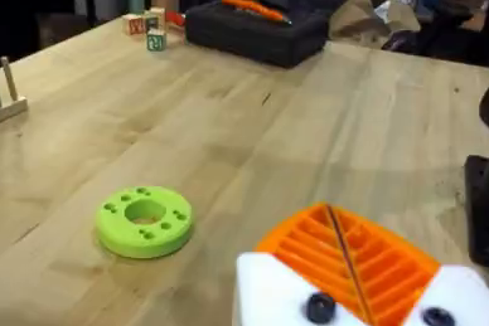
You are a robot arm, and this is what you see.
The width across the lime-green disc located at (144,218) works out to 0.085 m.
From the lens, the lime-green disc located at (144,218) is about 0.436 m away.
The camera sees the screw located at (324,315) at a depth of 0.106 m.
